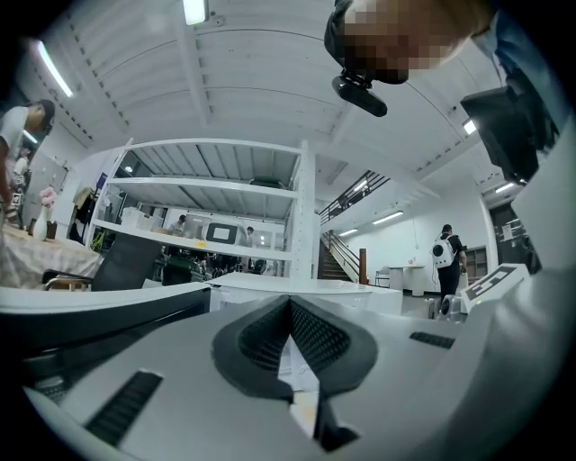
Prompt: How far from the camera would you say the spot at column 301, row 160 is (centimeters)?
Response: Somewhere near 99.4cm.

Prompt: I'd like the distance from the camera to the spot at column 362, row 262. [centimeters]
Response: It's roughly 348.0cm from the lens.

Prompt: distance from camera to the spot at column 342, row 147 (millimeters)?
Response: Depth: 1805mm.

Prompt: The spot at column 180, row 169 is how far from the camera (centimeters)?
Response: Depth: 126.5cm.

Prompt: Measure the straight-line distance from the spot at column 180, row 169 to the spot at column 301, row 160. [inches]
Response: It comes to 54.8in.

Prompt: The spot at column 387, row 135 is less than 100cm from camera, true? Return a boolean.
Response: False

